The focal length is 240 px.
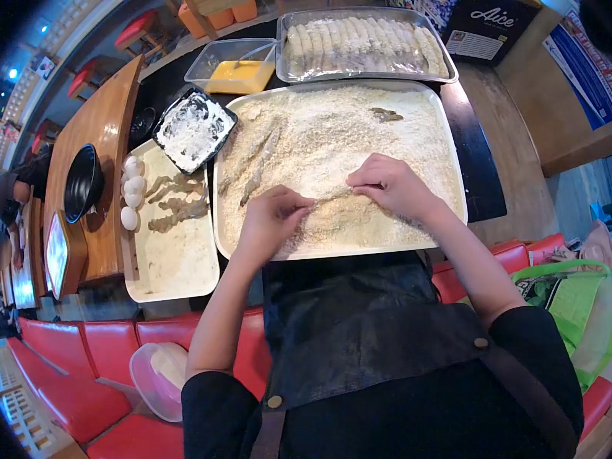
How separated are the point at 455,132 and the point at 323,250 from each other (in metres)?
0.331

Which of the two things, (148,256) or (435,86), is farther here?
(148,256)

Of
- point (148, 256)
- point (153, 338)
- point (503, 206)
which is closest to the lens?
point (503, 206)

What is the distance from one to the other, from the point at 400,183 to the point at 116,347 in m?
1.211

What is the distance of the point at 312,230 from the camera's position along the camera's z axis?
1.148 feet

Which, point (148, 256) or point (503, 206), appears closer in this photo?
point (503, 206)

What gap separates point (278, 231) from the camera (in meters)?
0.307

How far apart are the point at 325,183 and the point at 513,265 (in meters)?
0.589

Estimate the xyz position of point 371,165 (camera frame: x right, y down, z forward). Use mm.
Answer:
(88, -88, 304)

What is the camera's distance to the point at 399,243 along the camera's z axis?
0.329 meters

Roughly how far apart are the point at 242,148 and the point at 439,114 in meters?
0.359

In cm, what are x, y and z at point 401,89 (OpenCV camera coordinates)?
(17.3, -26.6, 35.4)

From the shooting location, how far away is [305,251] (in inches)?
13.72

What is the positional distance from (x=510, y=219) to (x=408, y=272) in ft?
3.828

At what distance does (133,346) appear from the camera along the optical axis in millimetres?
646

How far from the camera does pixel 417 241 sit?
0.326 meters

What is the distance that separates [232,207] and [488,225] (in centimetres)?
130.3

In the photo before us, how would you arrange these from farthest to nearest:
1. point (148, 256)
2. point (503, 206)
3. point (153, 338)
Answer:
point (153, 338)
point (148, 256)
point (503, 206)

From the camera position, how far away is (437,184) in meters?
0.335

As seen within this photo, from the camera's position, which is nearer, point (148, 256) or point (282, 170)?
point (282, 170)

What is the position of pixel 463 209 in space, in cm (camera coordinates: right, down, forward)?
(25.1, -3.5, 31.4)

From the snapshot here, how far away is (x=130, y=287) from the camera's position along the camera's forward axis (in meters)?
0.408

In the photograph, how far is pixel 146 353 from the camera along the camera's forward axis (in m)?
0.542
